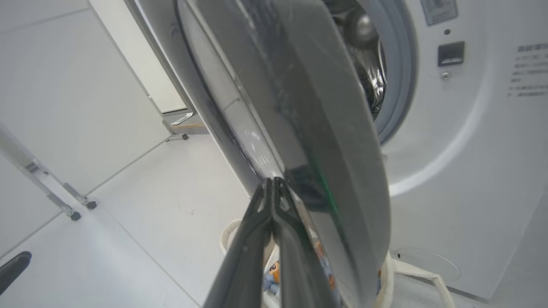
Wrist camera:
The spot at (110, 188) and the spot at (40, 161): distance (cm)?
51.3

Check whether the distance from the camera to the spot at (236, 211) is below 50 centimeters.
no

If I'm looking through this camera, how far away is the spot at (440, 265) (cm)?
35.9

I'm wondering how far the spot at (130, 263) is from the spot at (454, 266). Report lengths in cm.
110.3

